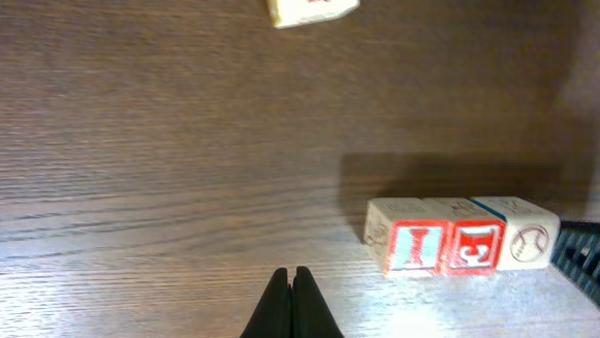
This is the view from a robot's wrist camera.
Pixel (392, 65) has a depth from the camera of 16.7 cm.
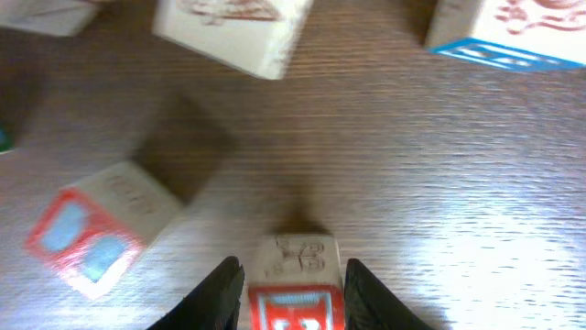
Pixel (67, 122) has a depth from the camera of 11.4 cm.
